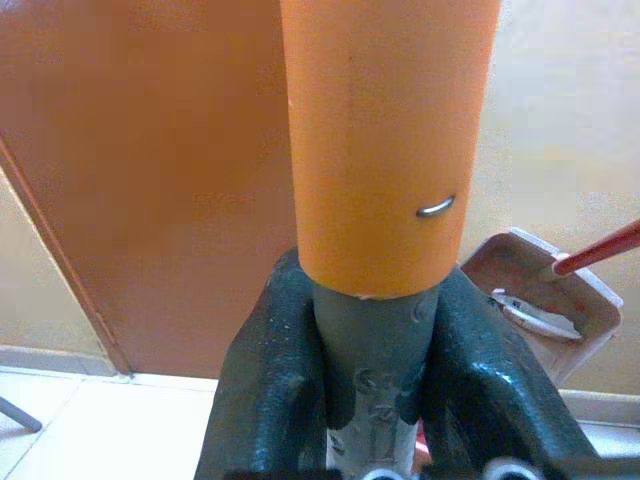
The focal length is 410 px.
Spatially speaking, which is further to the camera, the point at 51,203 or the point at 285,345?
the point at 51,203

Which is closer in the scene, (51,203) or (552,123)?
(552,123)

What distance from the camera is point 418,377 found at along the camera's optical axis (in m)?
0.07

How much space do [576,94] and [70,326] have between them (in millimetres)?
1168

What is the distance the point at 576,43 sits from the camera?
0.51m

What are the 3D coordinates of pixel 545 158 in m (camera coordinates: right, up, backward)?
(0.326, 0.121, -0.599)

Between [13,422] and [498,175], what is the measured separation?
121.9 cm

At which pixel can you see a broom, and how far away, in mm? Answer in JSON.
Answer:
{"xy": [371, 330], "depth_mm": 61}

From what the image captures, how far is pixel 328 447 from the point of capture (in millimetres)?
79

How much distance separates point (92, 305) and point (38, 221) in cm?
22.4

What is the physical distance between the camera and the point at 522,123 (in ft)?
1.90

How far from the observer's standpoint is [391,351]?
0.06m

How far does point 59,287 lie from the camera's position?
3.128ft

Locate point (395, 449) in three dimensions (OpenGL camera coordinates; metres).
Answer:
(0.013, -0.039, -0.076)

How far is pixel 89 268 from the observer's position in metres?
0.89

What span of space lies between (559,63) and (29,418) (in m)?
1.28

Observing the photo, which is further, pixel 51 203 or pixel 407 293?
pixel 51 203

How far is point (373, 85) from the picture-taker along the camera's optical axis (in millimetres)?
53
